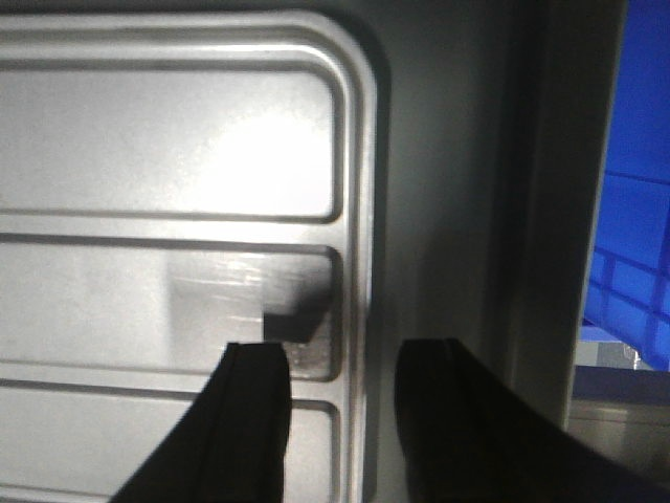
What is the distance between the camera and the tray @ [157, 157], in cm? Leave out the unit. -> 13.7
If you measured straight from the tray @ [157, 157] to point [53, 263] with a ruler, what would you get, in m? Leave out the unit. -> 0.047
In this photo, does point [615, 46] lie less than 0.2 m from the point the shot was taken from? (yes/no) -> yes
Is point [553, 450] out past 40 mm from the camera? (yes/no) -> yes
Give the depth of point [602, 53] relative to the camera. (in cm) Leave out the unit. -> 11.5
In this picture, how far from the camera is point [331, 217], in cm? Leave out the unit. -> 13.8
